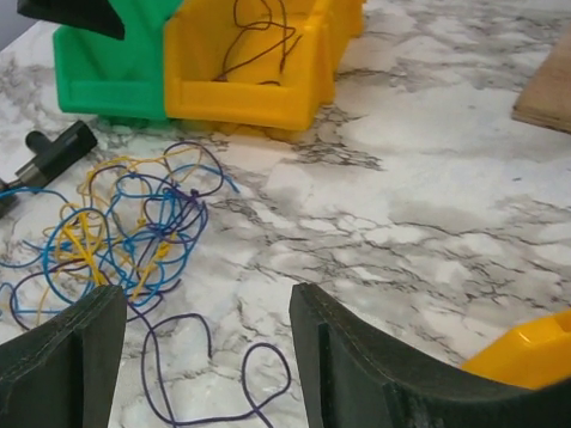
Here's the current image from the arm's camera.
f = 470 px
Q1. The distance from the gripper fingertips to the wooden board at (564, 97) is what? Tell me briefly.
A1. Distance is 11.2 inches.

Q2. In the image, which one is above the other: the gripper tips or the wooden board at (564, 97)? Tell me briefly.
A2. In the image, the wooden board at (564, 97) is above the gripper tips.

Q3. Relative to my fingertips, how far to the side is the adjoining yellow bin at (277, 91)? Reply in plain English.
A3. 1.7 inches right to line up with the adjoining yellow bin at (277, 91).

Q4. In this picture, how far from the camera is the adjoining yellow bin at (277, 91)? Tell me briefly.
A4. Its depth is about 13.0 inches.

